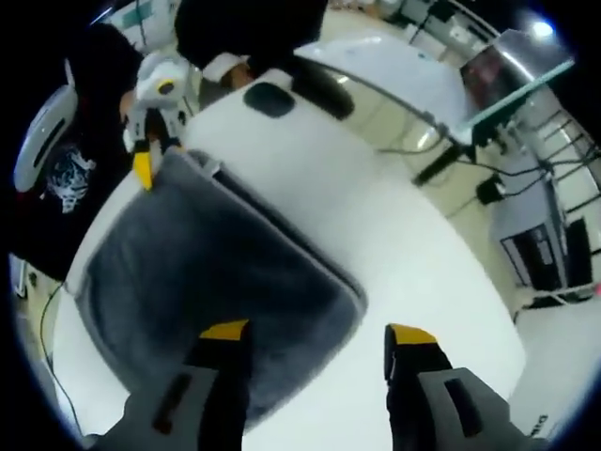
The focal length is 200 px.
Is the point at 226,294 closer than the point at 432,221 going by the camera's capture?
Yes

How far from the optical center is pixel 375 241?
25.5 centimetres

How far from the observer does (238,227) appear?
8.62 inches

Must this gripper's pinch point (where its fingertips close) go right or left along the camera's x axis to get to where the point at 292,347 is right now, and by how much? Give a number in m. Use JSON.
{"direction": "left", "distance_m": 0.035}

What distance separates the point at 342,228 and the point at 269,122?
20.4 cm

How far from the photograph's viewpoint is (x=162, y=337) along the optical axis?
16.5 cm

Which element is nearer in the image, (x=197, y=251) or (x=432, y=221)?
(x=197, y=251)

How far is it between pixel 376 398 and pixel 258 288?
22.5cm

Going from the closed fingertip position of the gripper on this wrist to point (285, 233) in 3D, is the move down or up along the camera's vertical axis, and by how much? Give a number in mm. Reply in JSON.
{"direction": "up", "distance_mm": 57}

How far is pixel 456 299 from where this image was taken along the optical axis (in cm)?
26.1

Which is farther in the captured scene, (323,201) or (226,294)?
(323,201)

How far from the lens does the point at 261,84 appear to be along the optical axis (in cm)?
27.2

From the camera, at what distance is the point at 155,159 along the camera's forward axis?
0.221 metres

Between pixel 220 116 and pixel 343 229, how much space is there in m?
0.273

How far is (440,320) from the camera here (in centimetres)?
24.5

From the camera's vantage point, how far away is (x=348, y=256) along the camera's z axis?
24.2cm

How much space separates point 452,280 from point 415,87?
29.8 cm

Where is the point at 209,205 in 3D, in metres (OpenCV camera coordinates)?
(-0.126, -0.036, 0.215)

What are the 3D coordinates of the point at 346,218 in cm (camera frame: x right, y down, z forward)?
(4.3, -2.2, 25.5)

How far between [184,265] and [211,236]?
49 millimetres

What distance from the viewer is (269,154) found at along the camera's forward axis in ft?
0.849

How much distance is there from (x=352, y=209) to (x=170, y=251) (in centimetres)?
24.1

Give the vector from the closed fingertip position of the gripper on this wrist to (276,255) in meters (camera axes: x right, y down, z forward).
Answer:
(-0.053, -0.033, 0.092)

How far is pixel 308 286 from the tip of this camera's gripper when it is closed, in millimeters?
91

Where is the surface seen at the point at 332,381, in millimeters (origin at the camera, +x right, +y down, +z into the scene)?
(24, 182, 197)
